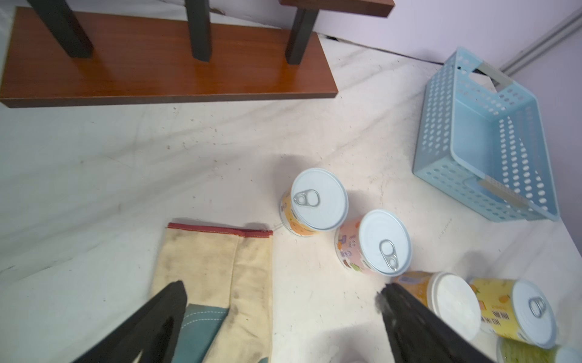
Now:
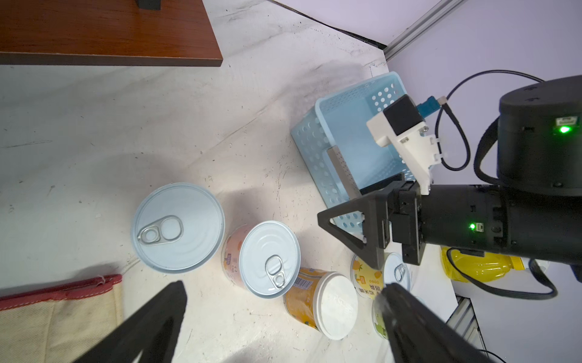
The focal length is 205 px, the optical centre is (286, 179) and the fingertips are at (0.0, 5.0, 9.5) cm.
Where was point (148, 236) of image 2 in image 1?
[300, 199]
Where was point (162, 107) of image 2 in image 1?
[297, 125]
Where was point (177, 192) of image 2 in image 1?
[317, 175]
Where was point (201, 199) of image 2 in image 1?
[331, 182]
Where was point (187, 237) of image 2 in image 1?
[322, 207]
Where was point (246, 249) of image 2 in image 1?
[364, 228]
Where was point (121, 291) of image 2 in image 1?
[272, 242]
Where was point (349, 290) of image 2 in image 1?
[467, 294]
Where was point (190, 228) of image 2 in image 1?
[324, 201]
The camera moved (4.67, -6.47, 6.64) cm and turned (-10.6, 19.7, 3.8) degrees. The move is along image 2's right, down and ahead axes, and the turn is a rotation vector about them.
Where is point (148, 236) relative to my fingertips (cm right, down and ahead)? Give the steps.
Same point in image 1: (300, 199)
Lens distortion: small
Without the rotation = (300, 199) rotated by (10.6, -19.7, -3.8) degrees = (228, 162)
Disparity in x = 228 − 148 = 80 px
Pixels from centre = 228 − 286 = -58 px
Depth = (focal length × move right − pixels from centre × move ahead) / disparity = (205 × 4.67 − (-58) × 6.64) / 80 = (957.35 − (-385.12)) / 80 = 1342.47 / 80 = 16.8 cm
Right of the camera ≈ -11.3 cm
Down from the camera ≈ 4.4 cm
Offset = (right, down, depth) − fingertips = (-11.3, 4.4, 16.8) − (0.0, 5.0, 9.5) = (-11.3, -0.6, 7.3) cm
If I closed now, would that point be between the fingertips? no
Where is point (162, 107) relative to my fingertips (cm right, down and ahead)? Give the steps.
Same point in image 1: (297, 125)
Lens distortion: small
Without the rotation = (297, 125) rotated by (10.6, -19.7, -3.8) degrees = (217, 80)
Disparity in x = 217 − 162 = 55 px
Pixels from centre = 217 − 286 = -69 px
Depth = (focal length × move right − pixels from centre × move ahead) / disparity = (205 × 4.67 − (-69) × 6.64) / 55 = (957.35 − (-458.16)) / 55 = 1415.51 / 55 = 25.7 cm
Right of the camera ≈ -15.5 cm
Down from the camera ≈ -8.5 cm
Offset = (right, down, depth) − fingertips = (-15.5, -8.5, 25.7) − (0.0, 5.0, 9.5) = (-15.5, -13.5, 16.2) cm
If I closed now, would that point be between the fingertips? no
